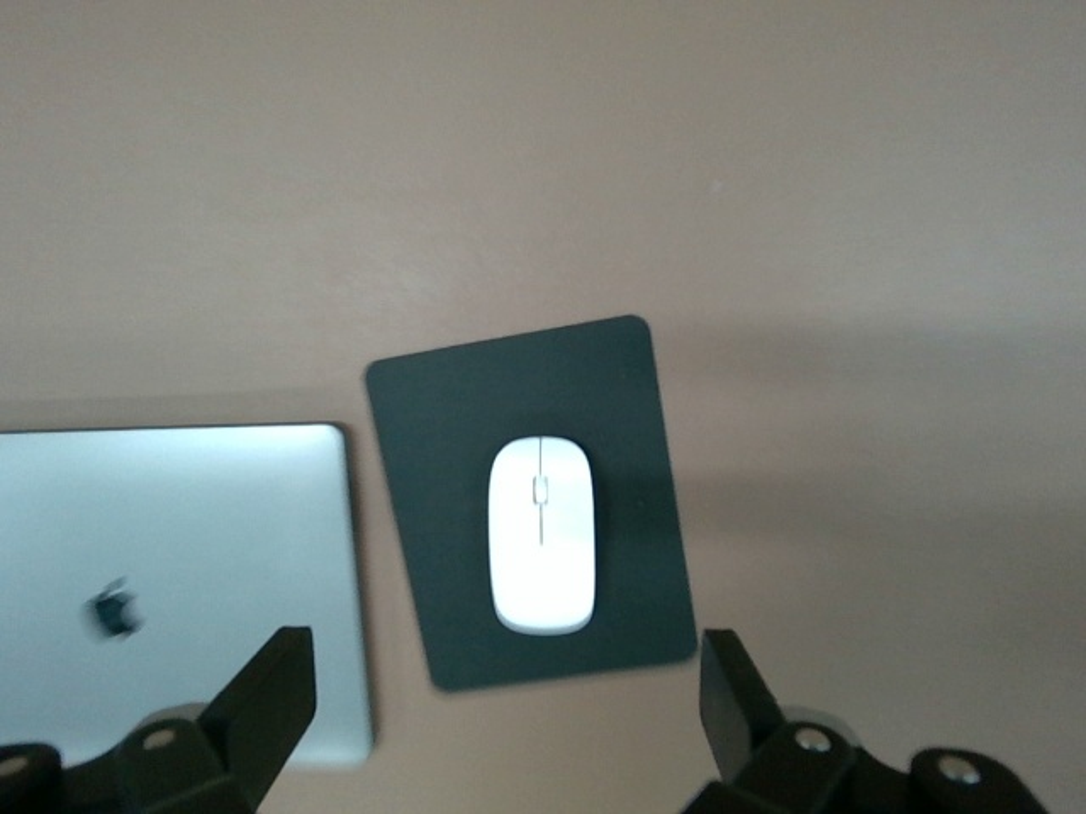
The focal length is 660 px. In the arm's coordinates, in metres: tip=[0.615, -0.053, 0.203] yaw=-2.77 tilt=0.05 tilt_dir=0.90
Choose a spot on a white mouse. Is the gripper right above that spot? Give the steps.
White mouse: at (540, 512)
Where the gripper would land: (545, 489)
Offset right in the image ≈ -0.003 m
Offset up in the image ≈ -0.013 m
Image right, in the arm's axes = (cos(yaw), sin(yaw)) = (cos(-2.77), sin(-2.77)) = (-0.932, -0.363)
Image up, in the arm's axes = (-sin(yaw), cos(yaw)) = (0.363, -0.932)
Move = offset right × image right + offset up × image up = -0.003 × (-0.932, -0.363) + (-0.013) × (0.363, -0.932) = (-0.002, 0.013) m
Target = tip + move = (0.615, -0.053) + (-0.002, 0.013) = (0.613, -0.040) m
Distance to move = √((-0.002)² + 0.013²) = 0.013 m
Lined up (within 0.02 m)? 0.013 < 0.02, so yes
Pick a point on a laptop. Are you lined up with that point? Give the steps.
Laptop: at (160, 550)
Where the gripper would land: (545, 489)
Offset right in the image ≈ -0.228 m
Offset up in the image ≈ -0.039 m
Image right, in the arm's axes = (cos(yaw), sin(yaw)) = (cos(-2.77), sin(-2.77)) = (-0.932, -0.363)
Image up, in the arm's axes = (-sin(yaw), cos(yaw)) = (0.363, -0.932)
Move = offset right × image right + offset up × image up = -0.228 × (-0.932, -0.363) + (-0.039) × (0.363, -0.932) = (0.198, 0.119) m
Target = tip + move = (0.615, -0.053) + (0.198, 0.119) = (0.813, 0.066) m
Distance to move = √(0.198² + 0.119²) = 0.231 m
Lined up (within 0.02 m)? 0.231 ≥ 0.02, so no
